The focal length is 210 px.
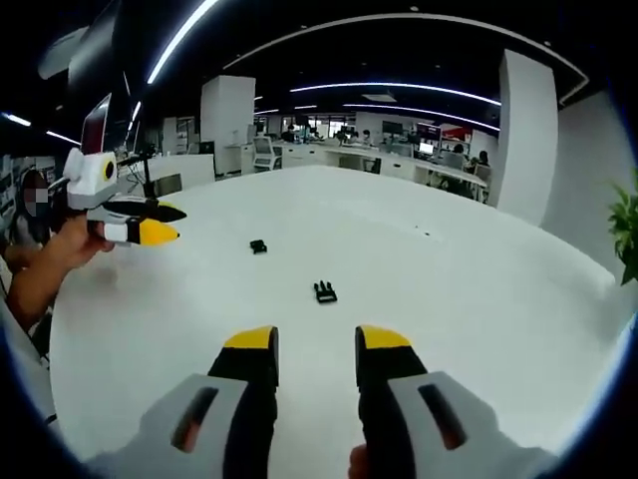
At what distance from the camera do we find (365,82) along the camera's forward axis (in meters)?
3.93

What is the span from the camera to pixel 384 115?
484.3cm

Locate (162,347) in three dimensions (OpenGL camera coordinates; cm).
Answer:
(-14.1, -9.8, -13.3)

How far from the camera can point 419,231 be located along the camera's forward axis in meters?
0.38

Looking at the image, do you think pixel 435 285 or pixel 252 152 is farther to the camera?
pixel 252 152

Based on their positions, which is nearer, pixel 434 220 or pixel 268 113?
pixel 434 220

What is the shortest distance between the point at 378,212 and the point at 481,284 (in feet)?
0.92

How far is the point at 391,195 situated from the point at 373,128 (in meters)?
5.38

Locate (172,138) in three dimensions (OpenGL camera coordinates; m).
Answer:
(-4.173, 2.892, -4.486)

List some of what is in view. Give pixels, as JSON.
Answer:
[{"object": "monitor", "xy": [100, 125]}]

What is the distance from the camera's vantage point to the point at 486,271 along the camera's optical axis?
26.0 centimetres

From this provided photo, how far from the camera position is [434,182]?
10.042 ft

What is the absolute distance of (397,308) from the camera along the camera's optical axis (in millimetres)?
204

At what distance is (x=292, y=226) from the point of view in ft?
1.23

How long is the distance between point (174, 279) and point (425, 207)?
0.59 metres

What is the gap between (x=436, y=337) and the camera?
0.17 metres

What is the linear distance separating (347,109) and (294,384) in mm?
6149

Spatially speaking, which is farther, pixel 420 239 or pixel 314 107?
pixel 314 107
